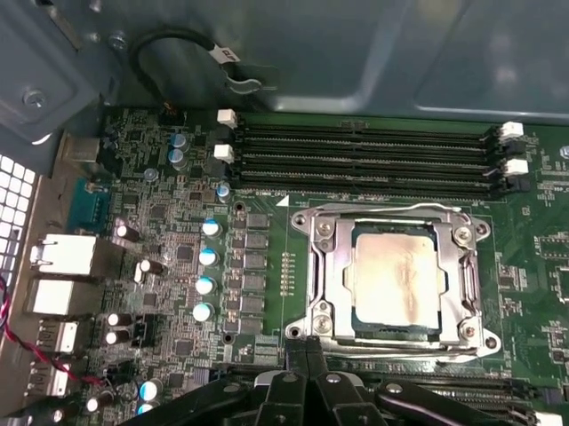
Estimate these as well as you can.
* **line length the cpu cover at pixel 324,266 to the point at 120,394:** 11.3 cm
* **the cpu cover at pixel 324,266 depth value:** 17.3 cm
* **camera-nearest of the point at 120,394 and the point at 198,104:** the point at 120,394
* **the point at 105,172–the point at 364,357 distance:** 15.9 cm
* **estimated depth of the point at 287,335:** 16.9 cm
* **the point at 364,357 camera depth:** 16.6 cm
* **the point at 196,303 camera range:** 17.3 cm
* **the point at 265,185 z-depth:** 18.4 cm
